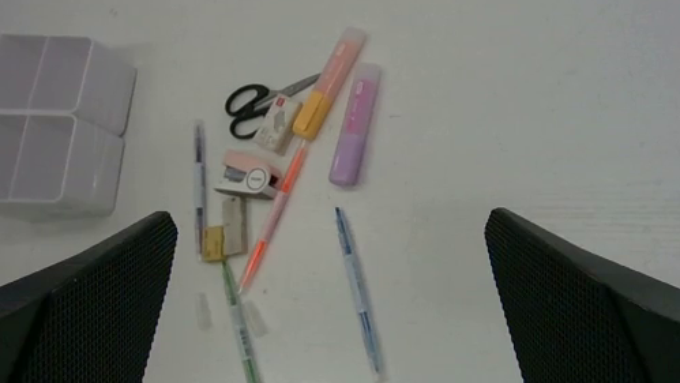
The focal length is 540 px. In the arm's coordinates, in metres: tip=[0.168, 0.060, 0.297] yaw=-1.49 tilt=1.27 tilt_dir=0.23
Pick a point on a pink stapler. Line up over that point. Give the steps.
Pink stapler: pixel (250, 173)
Where the gripper would land: (503, 291)
Error right in the image ≈ -0.212 m
Error up in the image ≈ 0.110 m
Image right, in the arm's axes = (cos(yaw), sin(yaw)) = (cos(-1.49), sin(-1.49)) = (0.081, -0.997)
Image up, in the arm's axes = (-sin(yaw), cos(yaw)) = (0.997, 0.081)
Move = error right × image right + error up × image up = -0.212 × (0.081, -0.997) + 0.110 × (0.997, 0.081) = (0.092, 0.220) m
Target = tip + move = (0.168, 0.060) + (0.092, 0.220) = (0.260, 0.280) m
Distance to move = √(0.092² + 0.220²) = 0.238 m
Lined up to begin with (within 0.02 m)? 0.238 ≥ 0.02, so no
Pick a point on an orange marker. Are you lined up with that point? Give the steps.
Orange marker: pixel (274, 218)
Where the gripper would land: (503, 291)
Error right in the image ≈ -0.197 m
Error up in the image ≈ 0.071 m
Image right, in the arm's axes = (cos(yaw), sin(yaw)) = (cos(-1.49), sin(-1.49)) = (0.081, -0.997)
Image up, in the arm's axes = (-sin(yaw), cos(yaw)) = (0.997, 0.081)
Move = error right × image right + error up × image up = -0.197 × (0.081, -0.997) + 0.071 × (0.997, 0.081) = (0.055, 0.202) m
Target = tip + move = (0.168, 0.060) + (0.055, 0.202) = (0.223, 0.262) m
Distance to move = √(0.055² + 0.202²) = 0.209 m
Lined up (within 0.02 m)? 0.209 ≥ 0.02, so no
